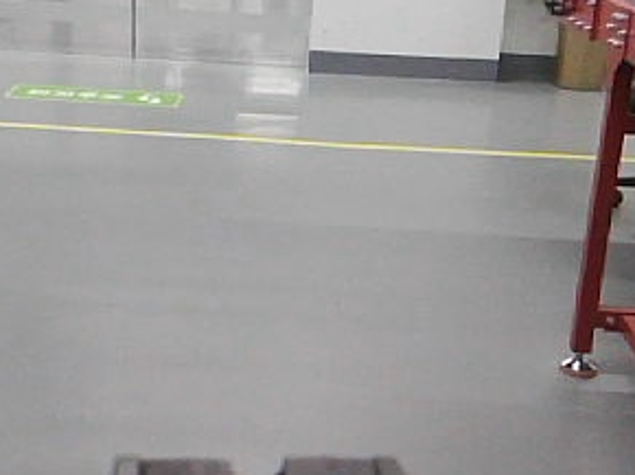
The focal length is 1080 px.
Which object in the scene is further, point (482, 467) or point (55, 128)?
point (55, 128)

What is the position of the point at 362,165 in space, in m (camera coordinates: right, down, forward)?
(0.162, -0.261, 3.923)

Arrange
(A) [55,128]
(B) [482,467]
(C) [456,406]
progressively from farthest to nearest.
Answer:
(A) [55,128], (C) [456,406], (B) [482,467]

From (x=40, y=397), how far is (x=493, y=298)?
120.4 cm

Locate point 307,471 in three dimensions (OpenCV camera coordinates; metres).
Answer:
(-0.001, 0.026, 0.120)

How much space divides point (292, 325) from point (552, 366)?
0.593m

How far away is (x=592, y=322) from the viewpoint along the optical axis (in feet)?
7.745

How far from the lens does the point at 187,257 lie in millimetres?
2915

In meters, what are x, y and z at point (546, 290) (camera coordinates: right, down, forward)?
(0.595, 0.138, 2.861)

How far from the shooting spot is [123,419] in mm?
2048

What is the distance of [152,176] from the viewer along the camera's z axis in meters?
3.639

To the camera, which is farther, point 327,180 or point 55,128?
point 55,128

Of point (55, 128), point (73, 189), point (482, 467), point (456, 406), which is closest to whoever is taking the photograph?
point (482, 467)

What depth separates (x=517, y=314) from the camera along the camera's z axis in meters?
2.688

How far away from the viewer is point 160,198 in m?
3.408

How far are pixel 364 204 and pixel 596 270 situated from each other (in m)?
1.234

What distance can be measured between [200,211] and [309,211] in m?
0.344

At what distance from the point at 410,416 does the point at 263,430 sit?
0.299 m

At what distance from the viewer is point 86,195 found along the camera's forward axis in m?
3.384

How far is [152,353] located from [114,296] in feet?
1.098

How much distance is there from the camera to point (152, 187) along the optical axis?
3.504 metres

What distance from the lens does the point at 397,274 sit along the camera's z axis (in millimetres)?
2893
